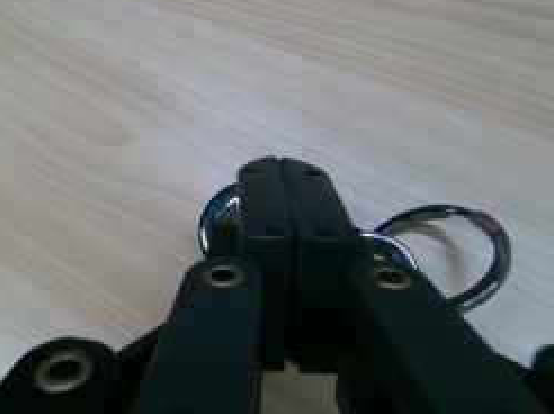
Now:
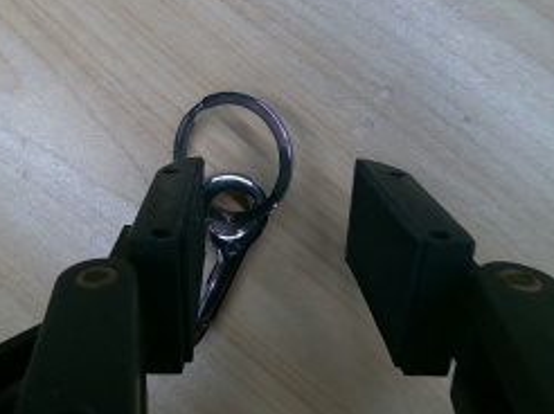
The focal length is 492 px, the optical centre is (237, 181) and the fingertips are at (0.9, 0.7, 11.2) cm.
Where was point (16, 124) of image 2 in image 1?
[130, 172]
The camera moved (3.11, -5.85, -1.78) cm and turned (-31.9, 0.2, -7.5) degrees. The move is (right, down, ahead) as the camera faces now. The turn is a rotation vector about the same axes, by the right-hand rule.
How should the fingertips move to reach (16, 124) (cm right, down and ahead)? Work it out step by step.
Same point in image 1: (130, 172)
Lens distortion: small
Corrected for the turn = (130, 172) rotated by (31.9, -0.2, 7.5) degrees = (130, -156)
Disparity in y = -156 - 124 = -280 px
Pixels from centre = -156 - 181 = -337 px
Depth = (focal length * move down - pixels from centre * move ahead) / disparity = (492 * (-5.85) - (-337) * (-1.78)) / (-280) = (-2878.2 - 599.86) / (-280) = -3478.06 / (-280) = 12.4 cm
Right of the camera = (x - centre x) * depth / focal length = (16 - 237) * 12.4 / 492 = -5.6 cm
Down from the camera = (y - centre y) * depth / focal length = (124 - 181) * 12.4 / 492 = -1.4 cm
Offset = (right, down, depth) - fingertips = (-5.6, -1.4, 12.4) - (0.9, 0.7, 11.2) = (-6.5, -2.1, 1.2) cm
Would the fingertips close on that exact spot? no
